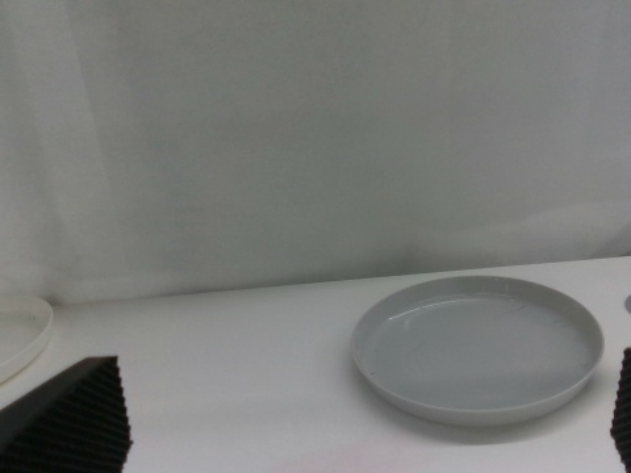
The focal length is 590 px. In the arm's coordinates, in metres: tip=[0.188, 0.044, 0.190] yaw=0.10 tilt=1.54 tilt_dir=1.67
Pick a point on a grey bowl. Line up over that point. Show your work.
Grey bowl: pixel (476, 344)
Where the gripper would land: below the image
Error right in the image ≈ 0.079 m
Error up in the image ≈ 0.303 m
Image right, in the arm's axes = (cos(yaw), sin(yaw)) = (cos(0.10), sin(0.10)) = (0.995, 0.100)
Image up, in the arm's axes = (-sin(yaw), cos(yaw)) = (-0.100, 0.995)
Move = error right × image right + error up × image up = 0.079 × (0.995, 0.100) + 0.303 × (-0.100, 0.995) = (0.048, 0.309) m
Goal = tip + move = (0.188, 0.044) + (0.048, 0.309) = (0.236, 0.353) m
Length of the move = √(0.048² + 0.309²) = 0.313 m
Lined up before moving (within 0.02 m)? 0.313 ≥ 0.02, so no
